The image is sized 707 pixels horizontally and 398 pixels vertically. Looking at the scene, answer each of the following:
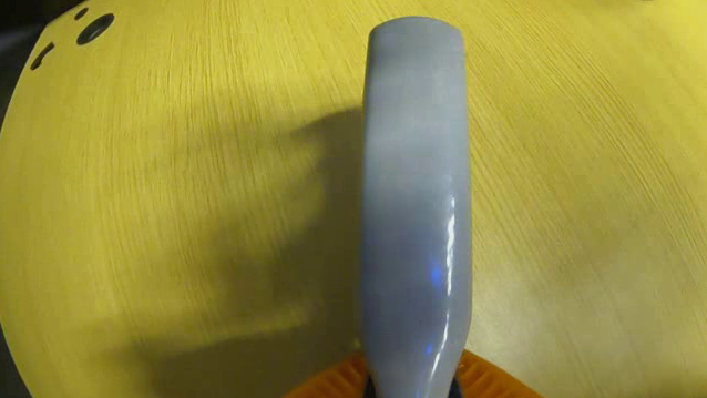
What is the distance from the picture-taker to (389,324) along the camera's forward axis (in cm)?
9.4

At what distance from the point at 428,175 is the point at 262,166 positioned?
0.358ft

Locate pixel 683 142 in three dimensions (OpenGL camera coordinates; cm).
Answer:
(23.4, 4.6, -16.9)

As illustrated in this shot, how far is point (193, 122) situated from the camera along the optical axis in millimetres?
195

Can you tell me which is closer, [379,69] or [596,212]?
[379,69]

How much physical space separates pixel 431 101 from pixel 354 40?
127mm

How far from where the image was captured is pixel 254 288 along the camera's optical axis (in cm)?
16.7

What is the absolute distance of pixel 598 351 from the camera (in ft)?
0.46

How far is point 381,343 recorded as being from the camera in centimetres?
9.4

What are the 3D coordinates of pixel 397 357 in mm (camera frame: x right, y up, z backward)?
(11, -51, -91)

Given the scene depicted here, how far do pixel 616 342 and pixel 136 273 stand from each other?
27.5 centimetres

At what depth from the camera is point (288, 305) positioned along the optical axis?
0.16 metres

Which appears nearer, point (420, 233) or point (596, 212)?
point (420, 233)

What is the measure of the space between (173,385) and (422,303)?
16.4cm

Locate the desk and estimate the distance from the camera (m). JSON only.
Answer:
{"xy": [172, 151], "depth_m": 0.191}

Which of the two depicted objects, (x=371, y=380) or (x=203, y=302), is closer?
(x=371, y=380)

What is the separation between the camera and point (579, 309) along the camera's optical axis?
0.15 meters

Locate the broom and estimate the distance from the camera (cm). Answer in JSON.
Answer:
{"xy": [415, 195], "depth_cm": 9.9}

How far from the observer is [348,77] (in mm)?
193
